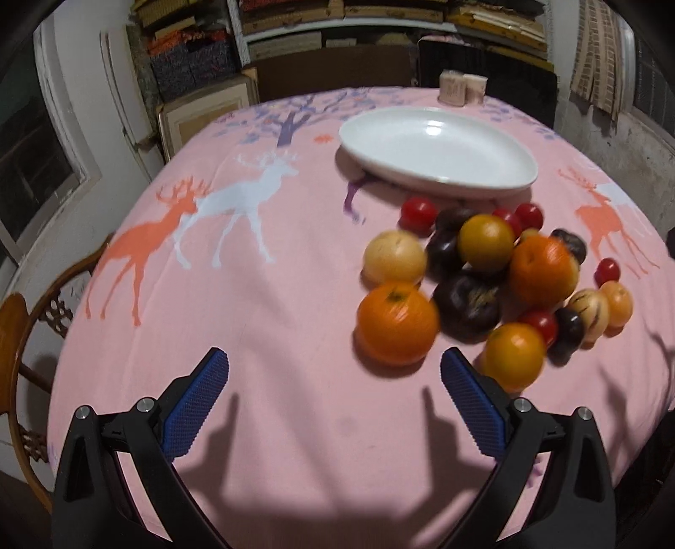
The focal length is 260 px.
measured depth of the smaller orange-yellow fruit at (512, 354) (mm): 104
point (295, 351) distance from viewpoint (mm): 152
closest to lens, point (476, 165) or point (365, 466): point (365, 466)
point (168, 108) camera range (mm): 1055
